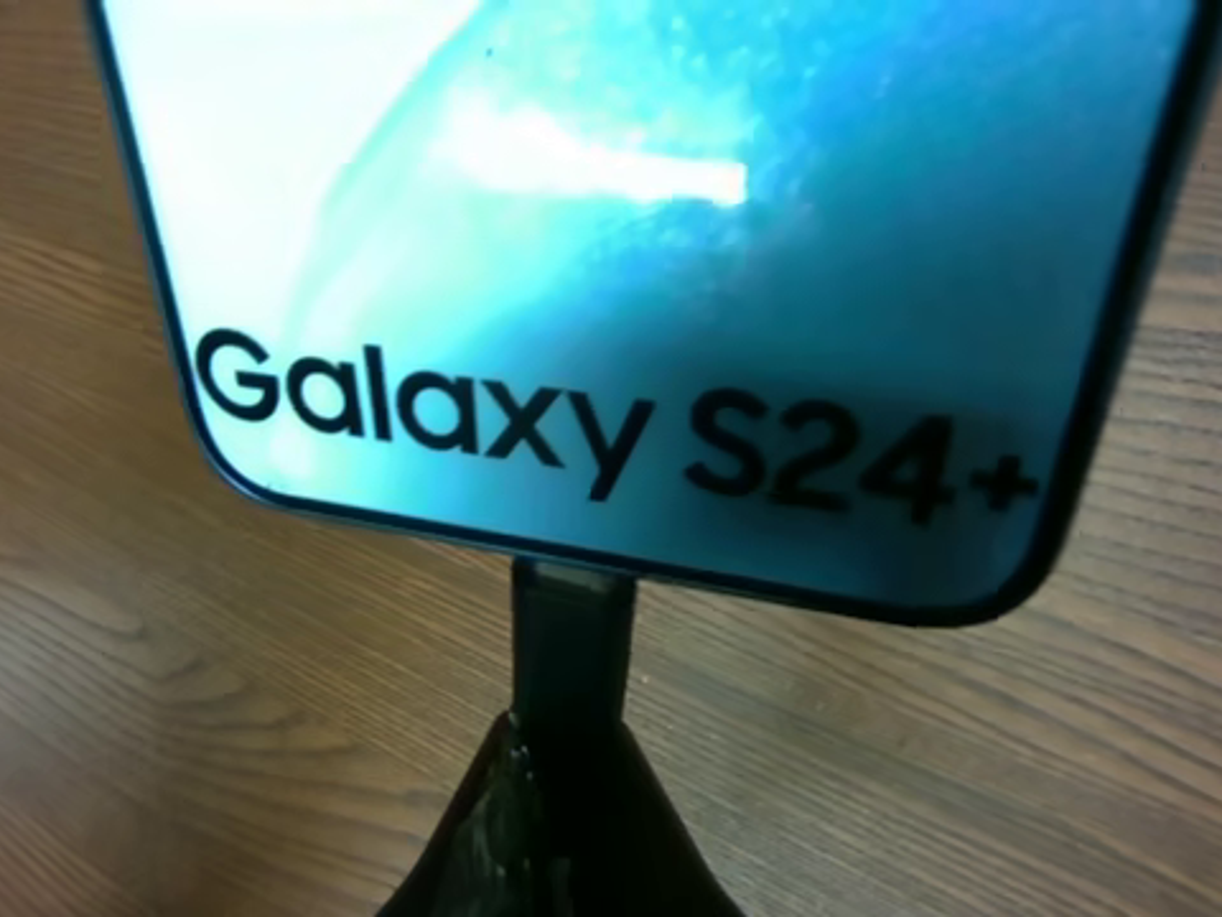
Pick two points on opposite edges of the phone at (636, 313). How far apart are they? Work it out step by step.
Actual size ≈ 7.4 cm
Opposite edges: (166, 313), (1134, 313)
Size in the image = 1134 − 166 = 968 px
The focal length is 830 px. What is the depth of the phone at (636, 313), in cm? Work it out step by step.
Distance from the camera = focal length × actual size ÷ size in the image = 830 × 7.4 ÷ 968 = 6.3 cm
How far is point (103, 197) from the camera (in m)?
0.440
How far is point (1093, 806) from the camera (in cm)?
26.3
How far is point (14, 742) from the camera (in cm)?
43.0
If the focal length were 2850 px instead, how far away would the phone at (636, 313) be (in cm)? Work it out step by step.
Distance from the camera = focal length × actual size ÷ size in the image = 2850 × 7.4 ÷ 968 = 21.8 cm
